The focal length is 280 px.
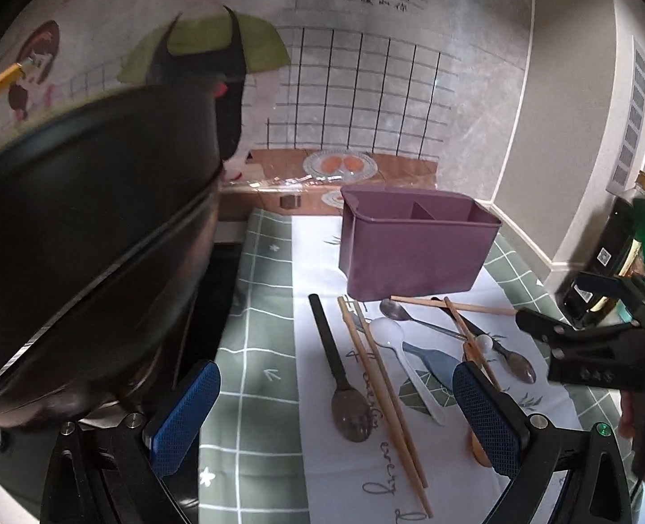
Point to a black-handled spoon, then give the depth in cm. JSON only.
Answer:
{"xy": [339, 375], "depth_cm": 23.1}

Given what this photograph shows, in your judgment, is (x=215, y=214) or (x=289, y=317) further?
(x=289, y=317)

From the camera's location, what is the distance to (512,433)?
53 mm

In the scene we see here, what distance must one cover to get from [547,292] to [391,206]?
0.282 metres

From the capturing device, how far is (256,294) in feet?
0.954

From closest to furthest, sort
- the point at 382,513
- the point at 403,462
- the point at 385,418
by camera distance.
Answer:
the point at 382,513, the point at 403,462, the point at 385,418

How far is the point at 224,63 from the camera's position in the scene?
0.296 m

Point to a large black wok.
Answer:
(88, 244)

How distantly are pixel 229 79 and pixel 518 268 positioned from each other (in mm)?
522

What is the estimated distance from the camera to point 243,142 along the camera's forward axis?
377 mm

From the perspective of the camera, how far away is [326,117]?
14.43 inches

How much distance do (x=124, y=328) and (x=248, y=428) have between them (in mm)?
127

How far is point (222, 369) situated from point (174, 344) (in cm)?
6.7

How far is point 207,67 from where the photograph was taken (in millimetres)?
295

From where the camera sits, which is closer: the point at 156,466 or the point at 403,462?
the point at 156,466

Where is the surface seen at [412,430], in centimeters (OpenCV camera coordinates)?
(7.4, 14.0, 19.1)

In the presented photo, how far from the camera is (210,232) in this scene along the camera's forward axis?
0.169 m

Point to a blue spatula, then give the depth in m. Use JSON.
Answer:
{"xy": [432, 362], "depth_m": 0.247}

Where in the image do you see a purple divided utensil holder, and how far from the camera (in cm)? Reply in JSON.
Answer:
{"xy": [412, 244], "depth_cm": 27.2}

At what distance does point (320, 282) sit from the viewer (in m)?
0.331

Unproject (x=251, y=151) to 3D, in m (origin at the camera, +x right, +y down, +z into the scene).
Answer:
(-0.109, -0.169, 0.387)

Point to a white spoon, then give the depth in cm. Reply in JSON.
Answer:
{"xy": [386, 334], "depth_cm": 27.6}
